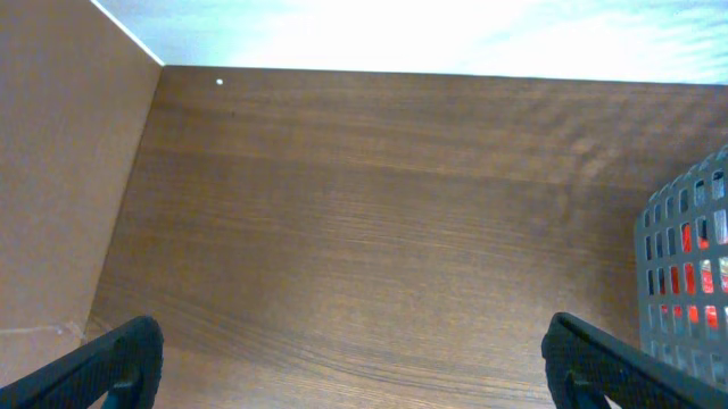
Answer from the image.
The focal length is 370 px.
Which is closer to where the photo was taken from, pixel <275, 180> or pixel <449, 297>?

pixel <449, 297>

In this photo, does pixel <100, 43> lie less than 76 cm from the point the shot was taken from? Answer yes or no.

Yes

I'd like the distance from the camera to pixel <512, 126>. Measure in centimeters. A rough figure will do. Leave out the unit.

50

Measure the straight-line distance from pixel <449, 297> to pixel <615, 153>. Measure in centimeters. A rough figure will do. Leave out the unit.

28

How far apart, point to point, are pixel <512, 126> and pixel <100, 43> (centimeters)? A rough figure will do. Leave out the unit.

57

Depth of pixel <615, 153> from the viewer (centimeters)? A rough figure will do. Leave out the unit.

47

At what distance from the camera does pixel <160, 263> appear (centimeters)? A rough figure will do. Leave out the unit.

52

